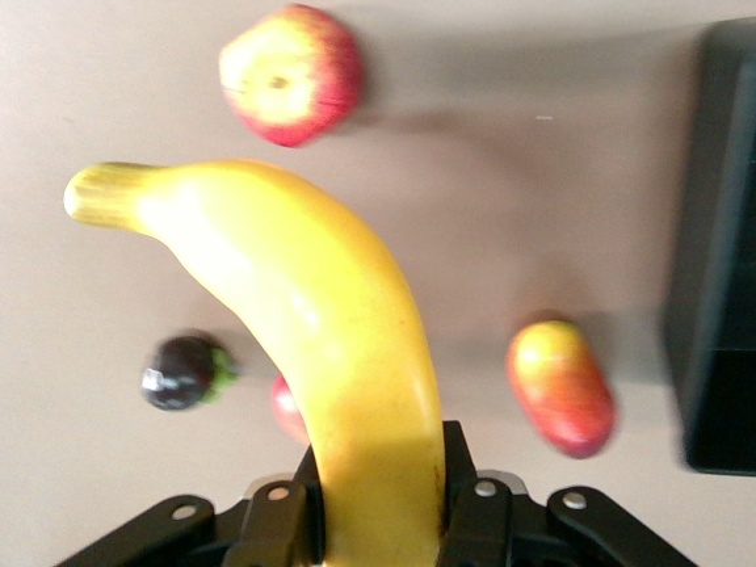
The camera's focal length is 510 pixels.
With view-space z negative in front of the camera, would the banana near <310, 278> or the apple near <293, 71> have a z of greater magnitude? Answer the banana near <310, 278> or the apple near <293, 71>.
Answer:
the apple
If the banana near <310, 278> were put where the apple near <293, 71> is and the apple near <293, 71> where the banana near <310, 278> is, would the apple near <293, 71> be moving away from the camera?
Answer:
no
